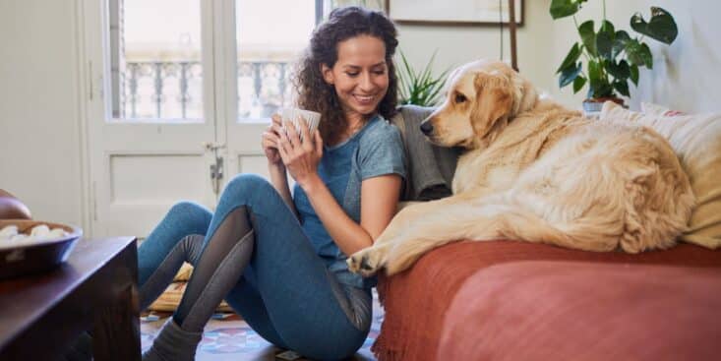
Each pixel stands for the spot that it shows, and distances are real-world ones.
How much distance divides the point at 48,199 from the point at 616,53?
9.10 feet

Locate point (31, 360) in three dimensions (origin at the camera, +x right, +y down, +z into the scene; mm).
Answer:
(-365, 200, 696)

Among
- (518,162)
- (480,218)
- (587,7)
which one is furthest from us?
(587,7)

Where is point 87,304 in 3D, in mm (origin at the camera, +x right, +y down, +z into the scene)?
(-395, 179, 904)

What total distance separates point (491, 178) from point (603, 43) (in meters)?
1.14

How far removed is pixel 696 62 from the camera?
213 centimetres

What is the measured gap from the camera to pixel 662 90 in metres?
2.35

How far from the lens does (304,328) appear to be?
4.58ft

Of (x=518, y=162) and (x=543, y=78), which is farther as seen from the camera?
(x=543, y=78)

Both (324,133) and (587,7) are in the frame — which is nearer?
(324,133)

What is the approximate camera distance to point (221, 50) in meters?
3.27

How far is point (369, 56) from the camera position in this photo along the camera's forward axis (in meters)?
1.48

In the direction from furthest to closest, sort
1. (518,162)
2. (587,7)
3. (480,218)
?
(587,7), (518,162), (480,218)

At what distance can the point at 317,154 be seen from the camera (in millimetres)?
1429

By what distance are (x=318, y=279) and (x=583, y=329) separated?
76 centimetres

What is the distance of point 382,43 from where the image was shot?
59.5 inches

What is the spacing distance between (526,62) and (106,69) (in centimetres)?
223

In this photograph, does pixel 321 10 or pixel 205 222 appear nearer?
pixel 205 222

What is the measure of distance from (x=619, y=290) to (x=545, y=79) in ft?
9.19

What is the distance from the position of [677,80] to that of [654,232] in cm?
135

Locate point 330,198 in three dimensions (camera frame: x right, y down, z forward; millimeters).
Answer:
(-69, 40, 1406)

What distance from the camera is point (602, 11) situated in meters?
2.76

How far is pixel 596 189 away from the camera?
1127 mm
